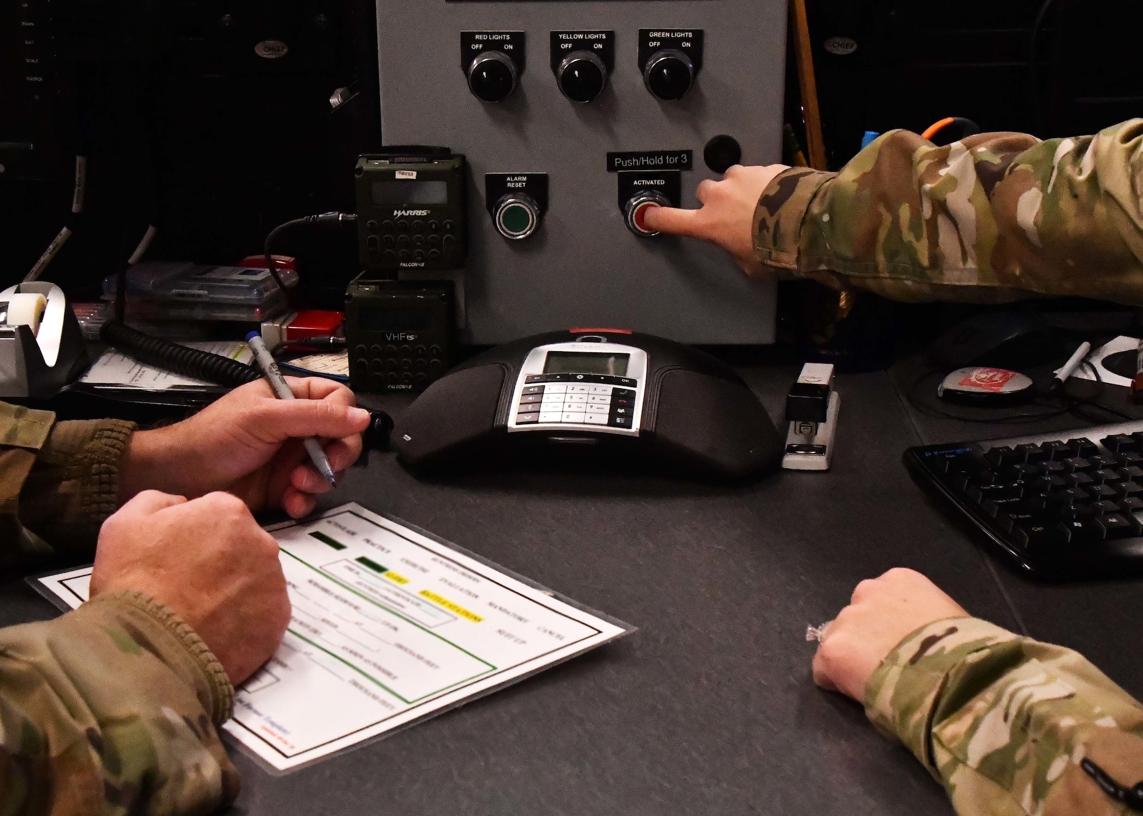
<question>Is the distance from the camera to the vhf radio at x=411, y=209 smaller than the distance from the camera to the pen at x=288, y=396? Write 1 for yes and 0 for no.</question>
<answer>0</answer>
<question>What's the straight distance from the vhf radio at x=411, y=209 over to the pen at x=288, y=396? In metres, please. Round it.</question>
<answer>0.3 metres</answer>
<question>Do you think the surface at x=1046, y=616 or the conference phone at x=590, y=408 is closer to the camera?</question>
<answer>the surface at x=1046, y=616</answer>
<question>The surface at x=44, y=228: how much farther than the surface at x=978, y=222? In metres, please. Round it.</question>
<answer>0.4 metres</answer>
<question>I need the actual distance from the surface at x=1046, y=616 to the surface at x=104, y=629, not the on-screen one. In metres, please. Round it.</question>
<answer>0.6 metres</answer>
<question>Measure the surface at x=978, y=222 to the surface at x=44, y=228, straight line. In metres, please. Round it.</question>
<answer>0.9 metres</answer>
